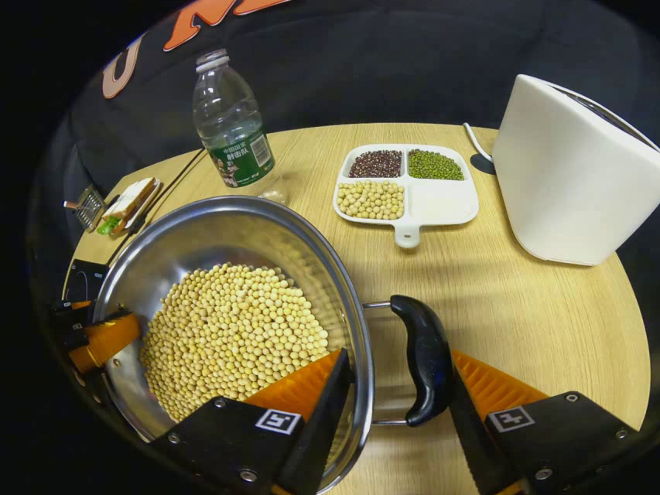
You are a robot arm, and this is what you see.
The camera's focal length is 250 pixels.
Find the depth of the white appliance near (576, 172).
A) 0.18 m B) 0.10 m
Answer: B)
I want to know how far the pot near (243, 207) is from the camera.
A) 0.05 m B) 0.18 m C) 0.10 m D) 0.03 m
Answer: B)
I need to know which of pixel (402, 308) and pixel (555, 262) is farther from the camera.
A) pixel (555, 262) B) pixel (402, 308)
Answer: A)
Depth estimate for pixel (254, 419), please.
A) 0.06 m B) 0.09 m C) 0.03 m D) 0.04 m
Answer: A)
